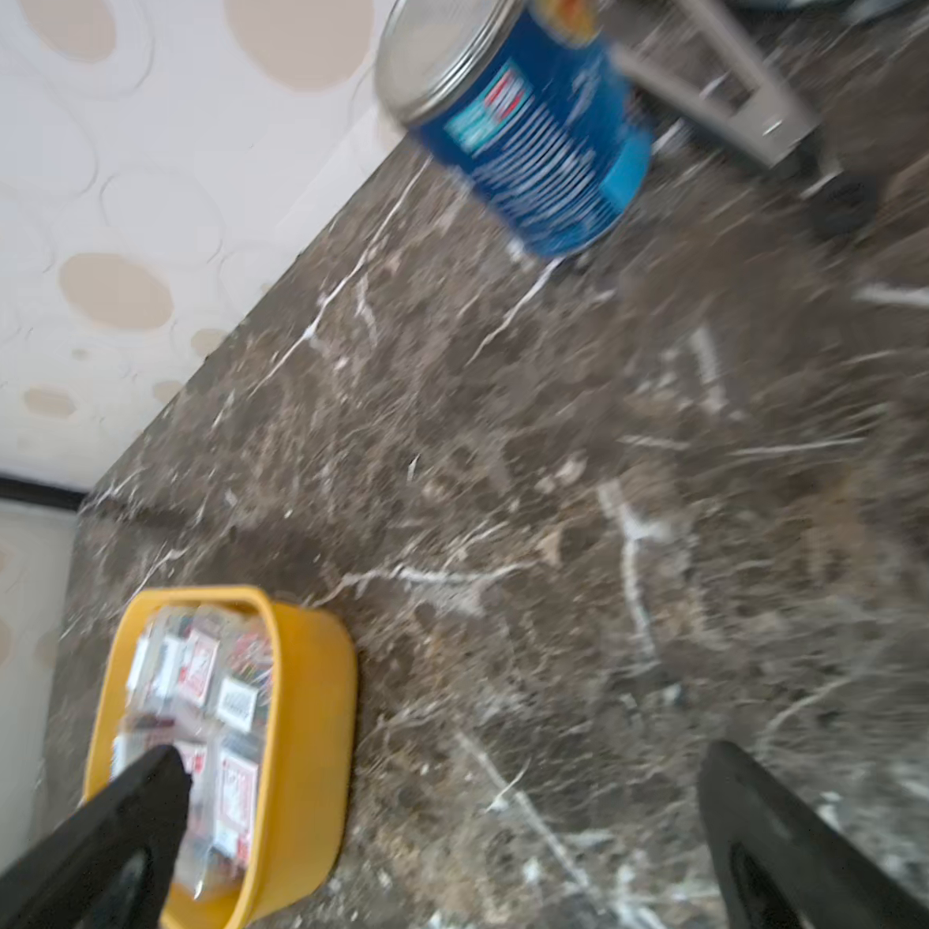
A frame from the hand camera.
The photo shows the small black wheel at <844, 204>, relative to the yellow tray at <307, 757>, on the right.
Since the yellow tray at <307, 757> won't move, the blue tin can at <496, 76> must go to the left in the image to meet it.
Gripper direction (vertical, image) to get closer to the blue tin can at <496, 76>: up.
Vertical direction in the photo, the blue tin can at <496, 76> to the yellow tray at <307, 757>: down.
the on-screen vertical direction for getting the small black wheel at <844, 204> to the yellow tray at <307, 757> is down
